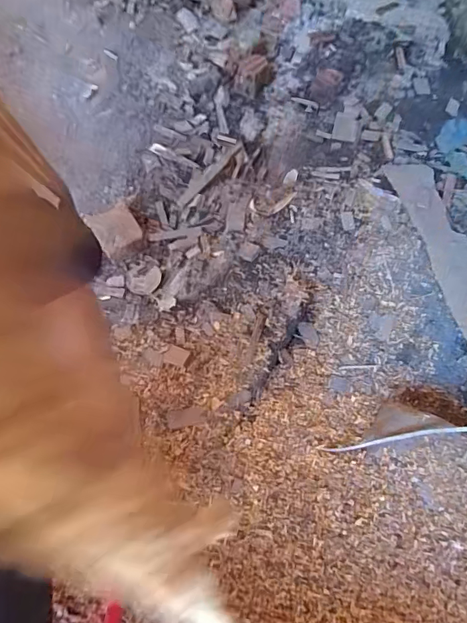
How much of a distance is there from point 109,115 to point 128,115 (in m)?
0.054

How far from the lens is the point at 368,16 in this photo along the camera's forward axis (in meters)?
1.481

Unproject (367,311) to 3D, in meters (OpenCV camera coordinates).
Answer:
(0.309, 0.003, 0.977)

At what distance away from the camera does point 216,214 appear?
45.17 inches

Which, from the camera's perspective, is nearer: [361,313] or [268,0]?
[361,313]

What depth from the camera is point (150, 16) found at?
1.440 m

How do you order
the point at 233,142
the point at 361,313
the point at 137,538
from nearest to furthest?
the point at 137,538 → the point at 361,313 → the point at 233,142

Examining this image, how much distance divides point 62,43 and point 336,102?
0.835m

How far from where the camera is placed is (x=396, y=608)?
686 millimetres

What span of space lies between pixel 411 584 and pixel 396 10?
1.671 metres

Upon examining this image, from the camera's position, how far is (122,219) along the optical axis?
110.3 cm

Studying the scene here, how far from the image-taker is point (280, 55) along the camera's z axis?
1.400 meters

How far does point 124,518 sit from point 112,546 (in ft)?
0.160

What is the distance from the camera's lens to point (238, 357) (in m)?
0.931

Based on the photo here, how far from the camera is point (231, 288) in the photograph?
40.58 inches

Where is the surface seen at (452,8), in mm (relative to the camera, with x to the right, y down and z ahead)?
(698, -953, 1404)

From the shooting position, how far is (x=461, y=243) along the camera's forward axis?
40.26 inches

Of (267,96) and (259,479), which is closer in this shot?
(259,479)

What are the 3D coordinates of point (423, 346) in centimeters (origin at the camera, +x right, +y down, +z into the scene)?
(43.1, 8.1, 94.9)

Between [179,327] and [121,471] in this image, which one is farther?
[179,327]

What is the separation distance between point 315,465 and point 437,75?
4.042ft

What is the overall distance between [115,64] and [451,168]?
1002mm

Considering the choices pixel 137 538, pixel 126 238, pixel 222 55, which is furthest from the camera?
pixel 222 55
